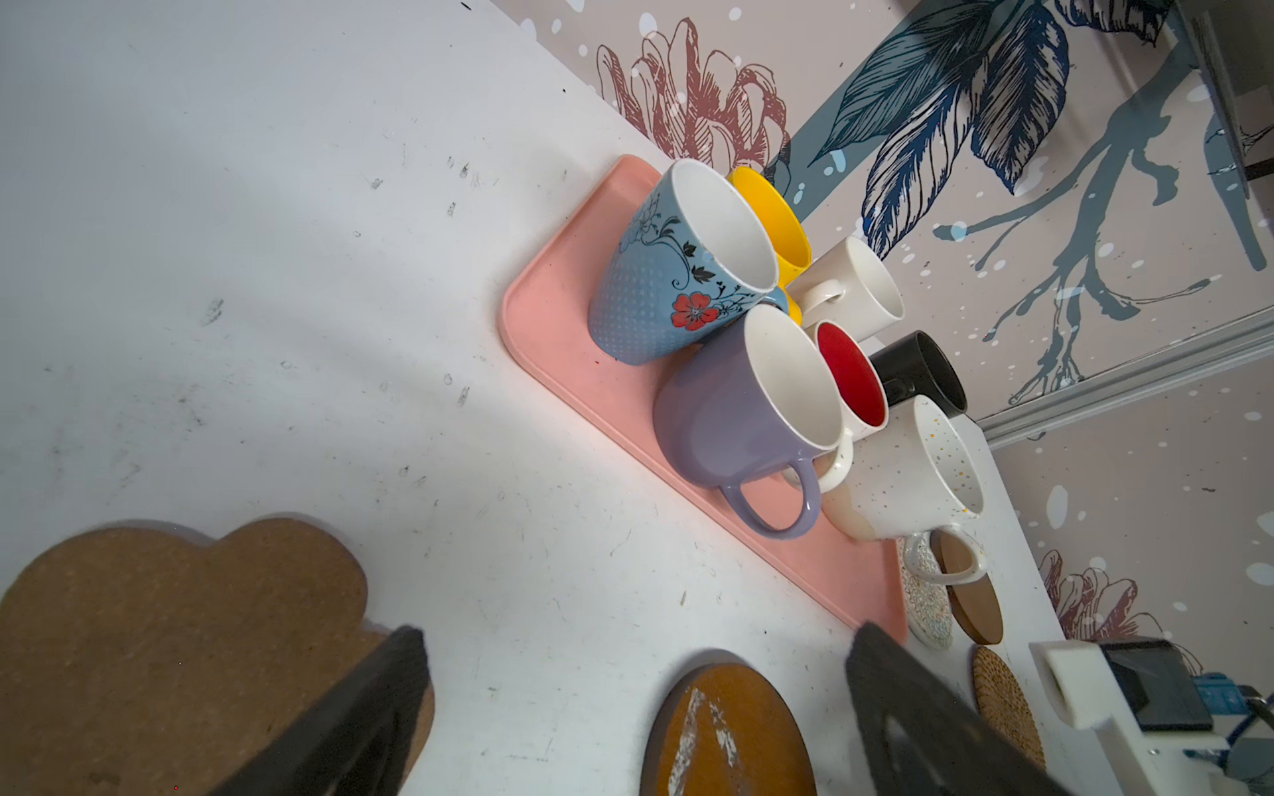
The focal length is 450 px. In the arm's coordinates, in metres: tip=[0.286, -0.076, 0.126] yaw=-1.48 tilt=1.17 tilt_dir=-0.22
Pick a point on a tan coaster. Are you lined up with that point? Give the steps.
Tan coaster: pixel (172, 640)
Where the gripper would land, going straight down: (448, 681)
Offset right in the image ≈ -0.083 m
Offset up in the image ≈ 0.007 m
Image right, in the arm's axes = (cos(yaw), sin(yaw)) = (cos(-1.48), sin(-1.48)) = (0.091, -0.996)
Image up, in the arm's axes = (-sin(yaw), cos(yaw)) = (0.996, 0.091)
Move = offset right × image right + offset up × image up = -0.083 × (0.091, -0.996) + 0.007 × (0.996, 0.091) = (-0.001, 0.083) m
Target = tip + move = (0.286, -0.076) + (-0.001, 0.083) = (0.285, 0.007) m
Distance to move = √((-0.001)² + 0.083²) = 0.083 m
Lined up (within 0.02 m)? 0.083 ≥ 0.02, so no
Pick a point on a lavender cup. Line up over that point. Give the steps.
Lavender cup: pixel (738, 412)
Where the gripper would land, going straight down: (448, 681)
Offset right in the image ≈ 0.105 m
Offset up in the image ≈ 0.114 m
Image right, in the arm's axes = (cos(yaw), sin(yaw)) = (cos(-1.48), sin(-1.48)) = (0.091, -0.996)
Image up, in the arm's axes = (-sin(yaw), cos(yaw)) = (0.996, 0.091)
Move = offset right × image right + offset up × image up = 0.105 × (0.091, -0.996) + 0.114 × (0.996, 0.091) = (0.123, -0.094) m
Target = tip + move = (0.286, -0.076) + (0.123, -0.094) = (0.409, -0.170) m
Distance to move = √(0.123² + (-0.094)²) = 0.155 m
Lined up to begin with (within 0.02 m)? 0.155 ≥ 0.02, so no
